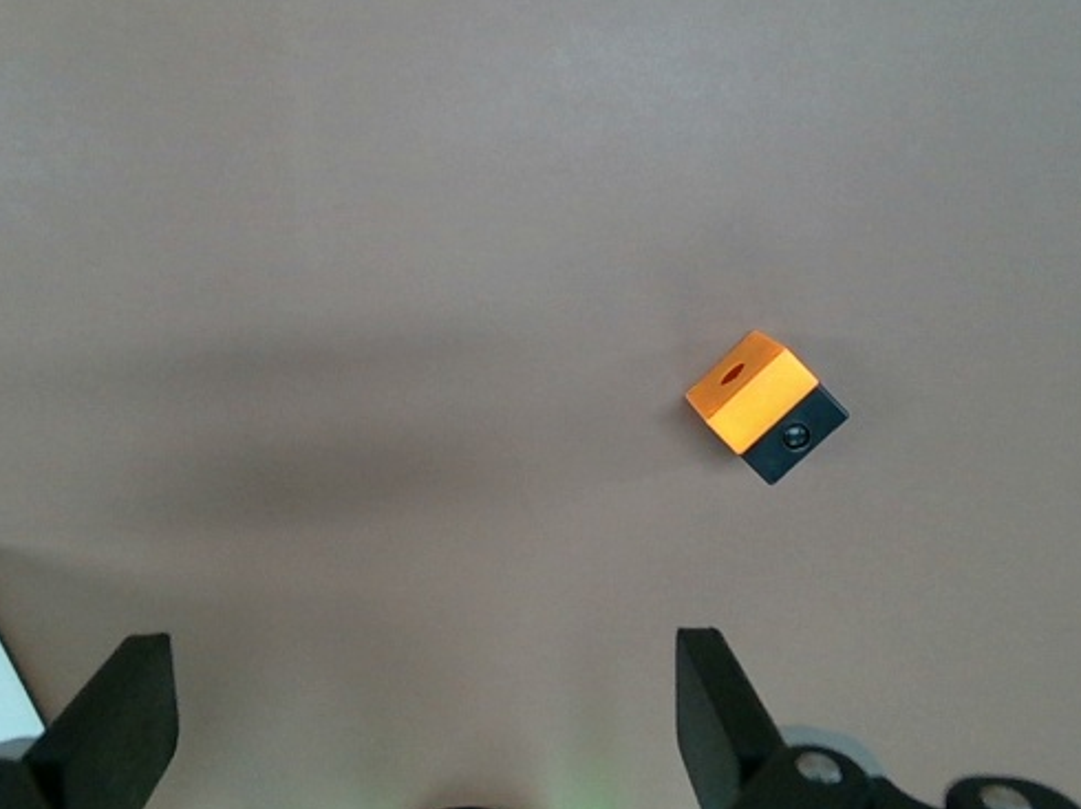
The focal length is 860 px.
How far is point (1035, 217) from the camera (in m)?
0.600
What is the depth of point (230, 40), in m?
0.597
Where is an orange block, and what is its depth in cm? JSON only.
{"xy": [757, 382], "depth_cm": 55.3}
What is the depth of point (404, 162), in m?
0.608
